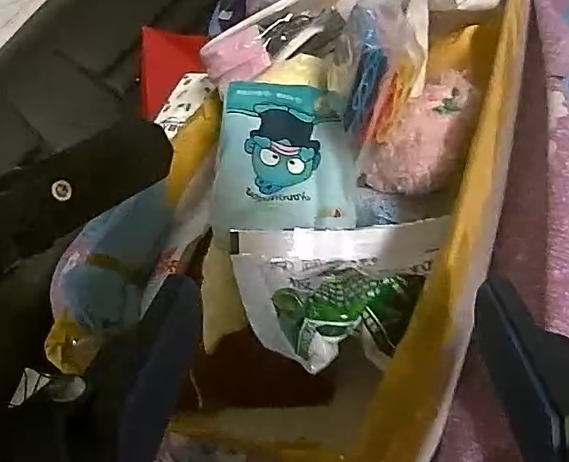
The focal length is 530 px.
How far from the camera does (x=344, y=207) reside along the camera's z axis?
0.631 feet

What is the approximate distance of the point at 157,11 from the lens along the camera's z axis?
46.44 inches

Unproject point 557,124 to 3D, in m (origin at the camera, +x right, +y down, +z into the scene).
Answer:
(0.104, -0.038, 0.180)

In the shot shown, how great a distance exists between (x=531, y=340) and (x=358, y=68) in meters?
0.122

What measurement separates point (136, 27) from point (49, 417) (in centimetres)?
123.5

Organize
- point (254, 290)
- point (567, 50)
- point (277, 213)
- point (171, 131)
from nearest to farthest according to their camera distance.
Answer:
point (254, 290) → point (277, 213) → point (567, 50) → point (171, 131)

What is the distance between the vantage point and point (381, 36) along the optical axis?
182 millimetres

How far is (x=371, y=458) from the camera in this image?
0.123m

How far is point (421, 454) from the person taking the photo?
0.136 m

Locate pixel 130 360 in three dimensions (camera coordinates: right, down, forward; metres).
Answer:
(-0.028, 0.024, 0.092)

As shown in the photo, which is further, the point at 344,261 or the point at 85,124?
the point at 85,124

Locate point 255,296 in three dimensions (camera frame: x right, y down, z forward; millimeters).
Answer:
(-9, 21, 168)

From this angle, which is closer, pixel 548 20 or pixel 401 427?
pixel 401 427

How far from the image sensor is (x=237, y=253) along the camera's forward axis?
0.588 ft

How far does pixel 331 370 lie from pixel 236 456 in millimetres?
52

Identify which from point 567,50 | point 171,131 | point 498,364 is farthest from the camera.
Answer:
point 171,131

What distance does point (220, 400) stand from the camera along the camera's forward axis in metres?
0.201

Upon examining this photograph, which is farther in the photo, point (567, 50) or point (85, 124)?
point (85, 124)

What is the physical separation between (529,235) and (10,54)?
4.032 feet

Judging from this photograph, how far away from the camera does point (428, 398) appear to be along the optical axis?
0.130 metres

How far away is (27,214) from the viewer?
10.2cm

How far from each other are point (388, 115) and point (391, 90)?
0.40 inches

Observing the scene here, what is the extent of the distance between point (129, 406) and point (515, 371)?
0.223 feet
